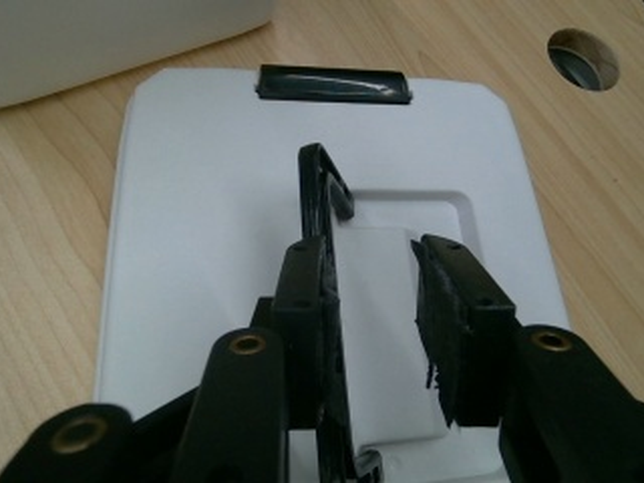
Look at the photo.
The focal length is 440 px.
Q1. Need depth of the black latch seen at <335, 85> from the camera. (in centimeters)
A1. It's 19.6cm away.

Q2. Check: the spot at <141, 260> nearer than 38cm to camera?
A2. yes

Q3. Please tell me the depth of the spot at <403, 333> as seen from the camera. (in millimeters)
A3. Looks like 162mm.

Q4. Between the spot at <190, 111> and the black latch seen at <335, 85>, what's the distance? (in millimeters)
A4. About 64mm.

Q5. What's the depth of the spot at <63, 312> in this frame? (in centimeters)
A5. Close to 17.4cm.

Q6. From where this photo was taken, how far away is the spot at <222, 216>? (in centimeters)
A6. Its depth is about 16.9cm.

